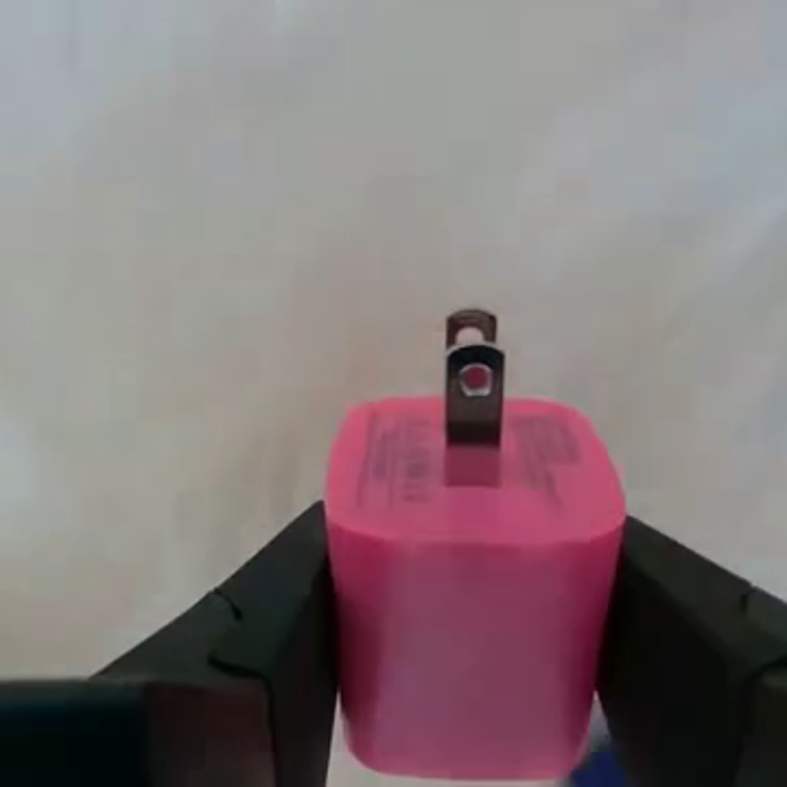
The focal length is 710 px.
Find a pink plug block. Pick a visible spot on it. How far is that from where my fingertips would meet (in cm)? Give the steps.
Where the fingertips would meet: pixel (451, 524), depth ≈ 11.0 cm
Pink plug block: pixel (475, 532), depth ≈ 7.6 cm
Ahead = object depth - fingertip depth = 7.6 - 11.0 = -3.4 cm
Right of the fingertips ≈ -0.1 cm
Down from the fingertips ≈ -0.5 cm
Straight-line distance = √(ahead² + right² + down²) = √((-3.4)² + (-0.1)² + (-0.5)²) = 3.4 cm
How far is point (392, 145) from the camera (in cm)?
14.6
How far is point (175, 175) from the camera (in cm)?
14.5
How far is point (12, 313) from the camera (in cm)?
14.8
